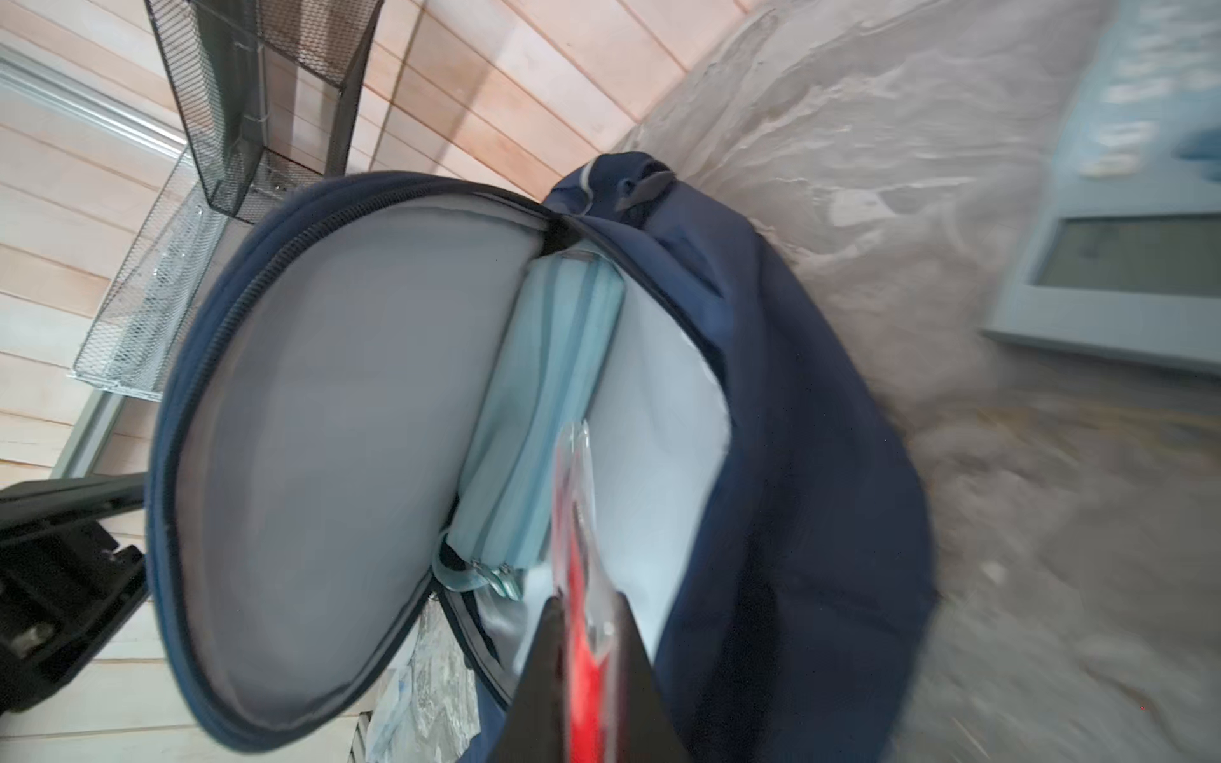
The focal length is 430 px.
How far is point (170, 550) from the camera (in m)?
0.14
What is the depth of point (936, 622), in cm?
15.1
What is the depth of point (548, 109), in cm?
50.7
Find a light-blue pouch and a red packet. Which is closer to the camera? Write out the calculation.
Light-blue pouch: pixel (570, 297), depth ≈ 26.2 cm
Red packet: pixel (591, 692), depth ≈ 6.8 cm
Comparison: 6.8 < 26.2
Closer to the camera: red packet
